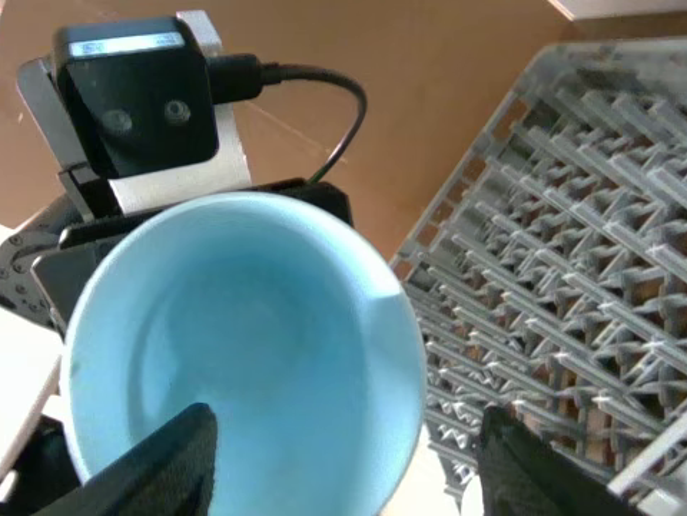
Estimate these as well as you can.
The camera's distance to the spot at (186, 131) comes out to 166 mm.
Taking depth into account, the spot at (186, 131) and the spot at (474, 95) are 762 mm apart.
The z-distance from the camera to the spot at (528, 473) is 68 mm.
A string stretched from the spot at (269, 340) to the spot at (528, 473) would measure 88 mm.
